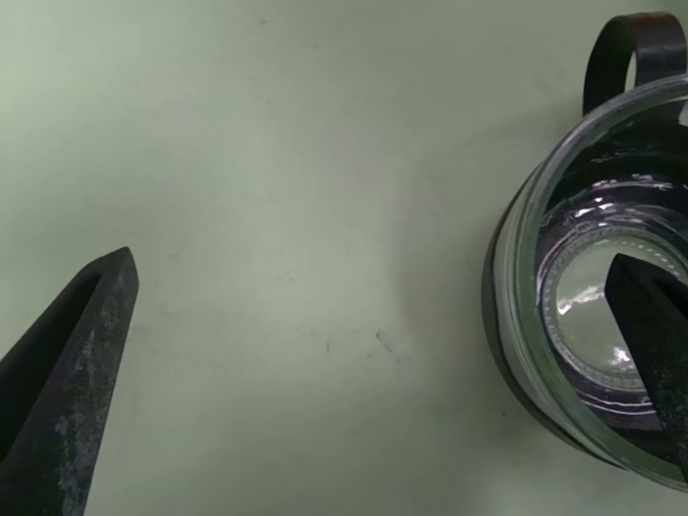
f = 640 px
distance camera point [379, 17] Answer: 18 cm
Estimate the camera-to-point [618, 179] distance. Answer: 14 cm
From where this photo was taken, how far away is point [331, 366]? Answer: 16 cm
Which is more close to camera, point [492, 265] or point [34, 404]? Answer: point [34, 404]
